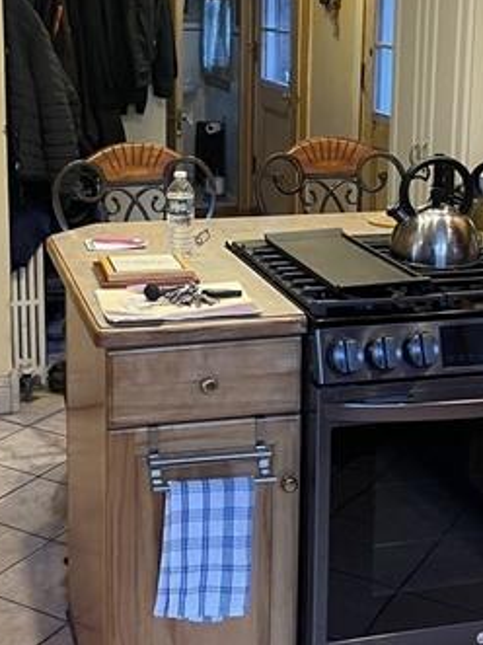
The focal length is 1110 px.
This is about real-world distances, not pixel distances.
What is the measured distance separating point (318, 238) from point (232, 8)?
200 inches

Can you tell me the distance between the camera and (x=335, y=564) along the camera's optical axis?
2180mm

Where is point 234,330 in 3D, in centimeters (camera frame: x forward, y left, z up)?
(205, 1, -1)

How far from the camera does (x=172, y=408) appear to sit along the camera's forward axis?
2067 mm

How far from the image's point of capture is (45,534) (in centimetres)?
321

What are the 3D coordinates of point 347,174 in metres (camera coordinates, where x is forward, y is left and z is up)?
(3.70, -0.36, 0.50)

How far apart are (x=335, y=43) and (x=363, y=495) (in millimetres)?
4079

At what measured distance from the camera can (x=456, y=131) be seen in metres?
3.51

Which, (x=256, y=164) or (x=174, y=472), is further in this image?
(x=256, y=164)

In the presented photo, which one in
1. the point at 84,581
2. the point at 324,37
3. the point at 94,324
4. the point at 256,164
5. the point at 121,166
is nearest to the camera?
the point at 94,324

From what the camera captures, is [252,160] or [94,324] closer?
[94,324]

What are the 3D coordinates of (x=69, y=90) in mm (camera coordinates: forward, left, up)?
(4122, 655, 877)

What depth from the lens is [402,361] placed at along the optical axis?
81.0 inches

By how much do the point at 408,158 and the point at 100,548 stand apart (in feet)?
7.08

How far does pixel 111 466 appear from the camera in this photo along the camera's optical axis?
208cm

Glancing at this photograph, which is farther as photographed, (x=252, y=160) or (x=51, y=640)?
(x=252, y=160)

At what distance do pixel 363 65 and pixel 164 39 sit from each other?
3.59ft

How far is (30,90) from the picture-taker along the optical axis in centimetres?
393

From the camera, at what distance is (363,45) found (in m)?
5.40

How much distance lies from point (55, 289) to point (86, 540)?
2.63m

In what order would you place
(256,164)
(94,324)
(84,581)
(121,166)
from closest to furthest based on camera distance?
(94,324), (84,581), (121,166), (256,164)

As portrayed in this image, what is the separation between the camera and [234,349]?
206 cm

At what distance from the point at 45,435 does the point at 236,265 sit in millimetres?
1662
